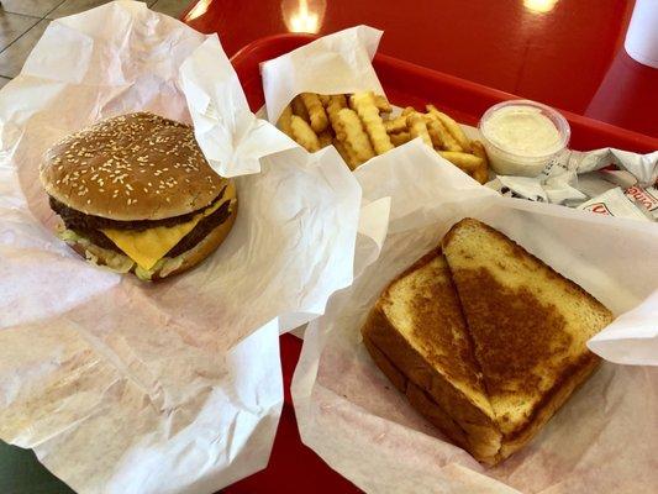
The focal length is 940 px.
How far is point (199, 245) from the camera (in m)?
0.601
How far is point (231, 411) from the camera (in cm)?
49.1
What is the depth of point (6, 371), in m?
0.513
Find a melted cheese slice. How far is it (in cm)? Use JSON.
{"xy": [154, 238], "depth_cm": 58.7}
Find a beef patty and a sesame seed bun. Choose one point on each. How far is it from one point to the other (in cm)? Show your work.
Beef patty: at (108, 243), depth ≈ 59.1 cm
Sesame seed bun: at (130, 169), depth ≈ 58.7 cm
Difference in the image plane ≈ 4.9 cm
Depth difference = 59.1 − 58.7 = 0.4 cm
Straight-line distance = √(difference in the image plane² + depth difference²) = √(4.9² + 0.4²) = 4.9 cm
